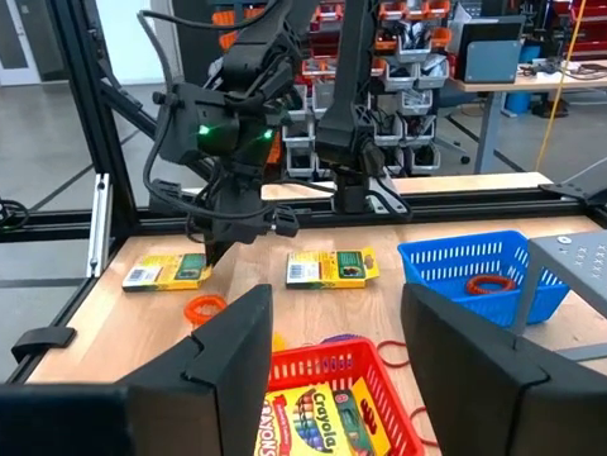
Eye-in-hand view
> Tell me whether the red basket located at (340, 361) is above or below the gripper axis in the wrist view, and how far.
down: 17.6 cm
> Distance from the end of the fingers to the blue plastic basket located at (441, 261), please.
42.3 cm
> Lateral offset, tool tip to the red basket located at (340, 361)?
right: 2.7 cm
> Determine if the end effector, advanced 30 cm along its pointing direction, would still be short of the red basket located at (340, 361). (Y/N)
N
